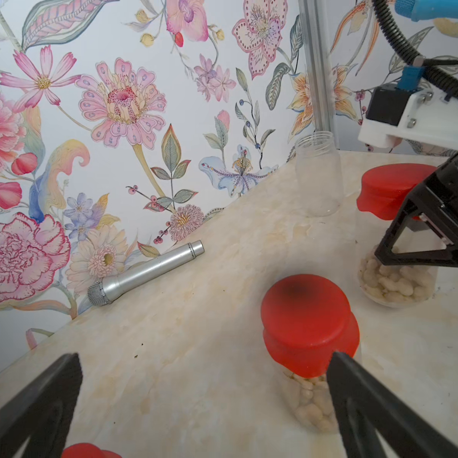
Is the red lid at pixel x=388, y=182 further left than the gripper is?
No.
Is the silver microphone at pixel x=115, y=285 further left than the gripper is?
Yes.
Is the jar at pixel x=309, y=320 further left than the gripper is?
No.
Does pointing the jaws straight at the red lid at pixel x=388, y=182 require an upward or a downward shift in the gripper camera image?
Up.
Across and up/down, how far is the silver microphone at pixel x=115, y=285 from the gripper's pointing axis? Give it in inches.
Left: 6.6 inches and down: 9.0 inches.
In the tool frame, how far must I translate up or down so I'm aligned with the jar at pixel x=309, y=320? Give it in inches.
Down: 2.1 inches.
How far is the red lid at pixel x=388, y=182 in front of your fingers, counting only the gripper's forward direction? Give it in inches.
6.5 inches.
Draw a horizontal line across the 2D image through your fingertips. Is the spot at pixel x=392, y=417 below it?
Yes.
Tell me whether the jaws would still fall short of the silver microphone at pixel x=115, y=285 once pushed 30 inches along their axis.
No.
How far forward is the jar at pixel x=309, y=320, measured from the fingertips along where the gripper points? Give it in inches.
2.8 inches.
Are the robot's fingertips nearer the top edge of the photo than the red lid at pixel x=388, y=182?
No.
